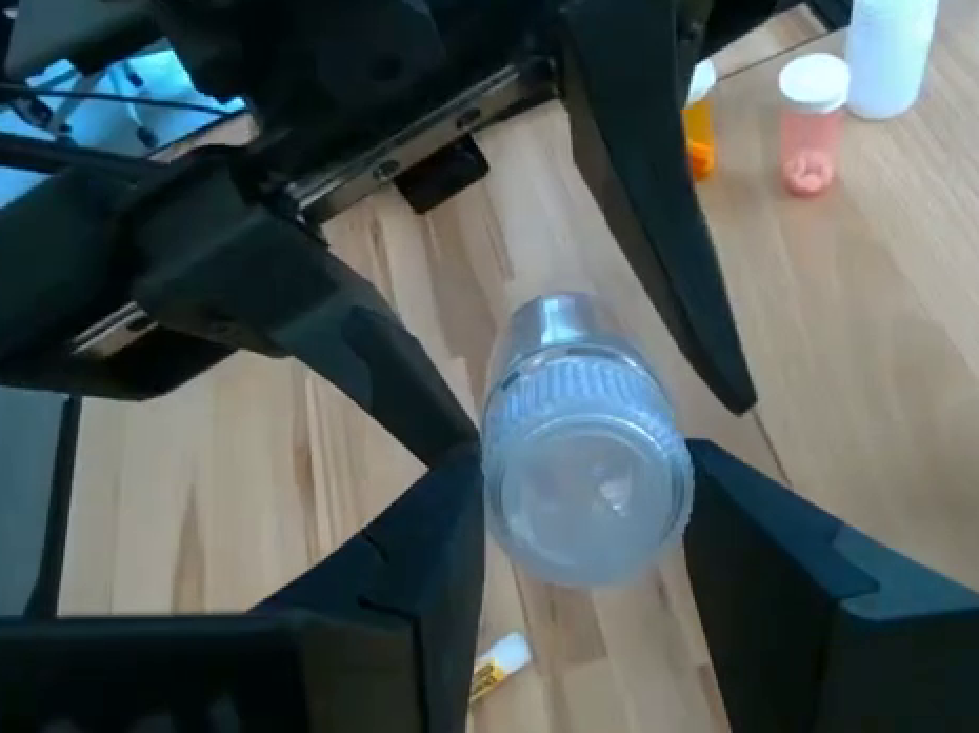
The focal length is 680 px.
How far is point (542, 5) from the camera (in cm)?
13.3
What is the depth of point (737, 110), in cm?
34.9
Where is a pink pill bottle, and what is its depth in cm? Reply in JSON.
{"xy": [813, 78], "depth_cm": 27.0}
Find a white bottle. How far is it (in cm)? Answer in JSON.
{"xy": [893, 20], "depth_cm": 28.4}
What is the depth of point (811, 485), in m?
0.258
